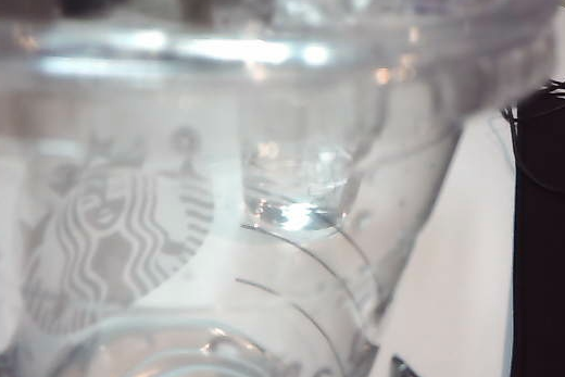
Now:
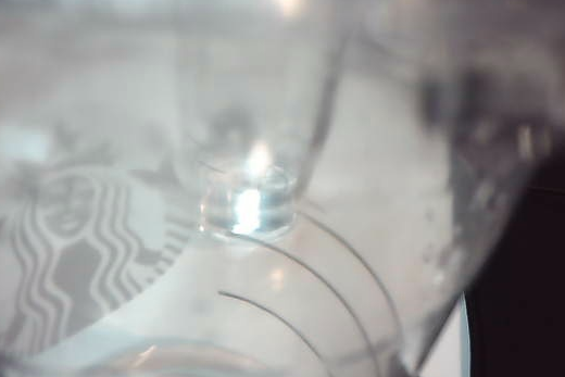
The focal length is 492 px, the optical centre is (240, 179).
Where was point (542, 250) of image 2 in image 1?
out of view
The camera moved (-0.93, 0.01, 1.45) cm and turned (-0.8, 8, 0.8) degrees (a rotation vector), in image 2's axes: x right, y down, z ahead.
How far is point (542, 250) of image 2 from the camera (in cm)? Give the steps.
Same point in image 1: out of view, so can't triangulate
Depth by eye ~ 24.4 cm
